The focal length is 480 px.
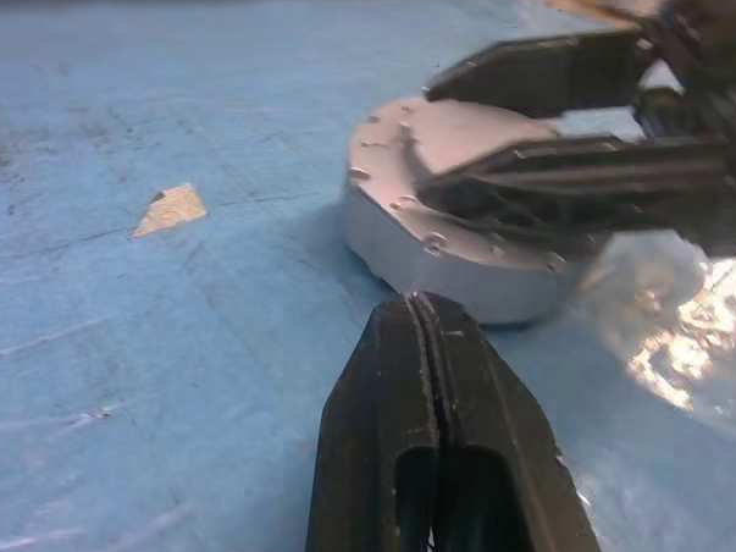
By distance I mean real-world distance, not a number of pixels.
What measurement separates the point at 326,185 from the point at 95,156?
0.330 ft

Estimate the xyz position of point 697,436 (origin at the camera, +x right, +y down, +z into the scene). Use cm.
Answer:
(9.7, 4.8, 14.1)

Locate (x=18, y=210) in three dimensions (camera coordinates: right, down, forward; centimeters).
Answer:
(-12.6, -2.4, 17.0)

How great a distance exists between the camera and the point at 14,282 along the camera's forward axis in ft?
0.473

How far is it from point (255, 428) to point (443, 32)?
1.479 feet

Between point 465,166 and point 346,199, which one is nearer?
point 465,166

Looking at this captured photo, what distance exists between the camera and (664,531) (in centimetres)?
11.7

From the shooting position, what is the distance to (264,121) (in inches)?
10.07

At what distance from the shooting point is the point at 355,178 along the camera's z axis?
0.153 metres

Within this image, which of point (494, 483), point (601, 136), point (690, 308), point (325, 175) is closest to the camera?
point (494, 483)

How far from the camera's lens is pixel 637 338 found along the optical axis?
170mm

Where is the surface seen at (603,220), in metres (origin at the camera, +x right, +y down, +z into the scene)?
(0.062, -0.015, 0.126)

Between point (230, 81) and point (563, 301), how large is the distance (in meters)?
0.236

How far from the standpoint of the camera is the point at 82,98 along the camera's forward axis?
0.810ft

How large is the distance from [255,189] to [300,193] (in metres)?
0.019

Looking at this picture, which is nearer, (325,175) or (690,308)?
(690,308)

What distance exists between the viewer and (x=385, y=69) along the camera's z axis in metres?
0.355

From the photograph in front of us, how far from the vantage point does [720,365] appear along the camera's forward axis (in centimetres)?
16.6

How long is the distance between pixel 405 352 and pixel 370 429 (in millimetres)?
15

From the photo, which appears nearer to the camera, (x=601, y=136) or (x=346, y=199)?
(x=601, y=136)

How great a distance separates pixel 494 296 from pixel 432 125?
6.3 cm

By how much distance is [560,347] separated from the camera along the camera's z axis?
16.1 cm

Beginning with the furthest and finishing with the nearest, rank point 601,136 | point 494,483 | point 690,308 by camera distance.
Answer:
1. point 690,308
2. point 601,136
3. point 494,483
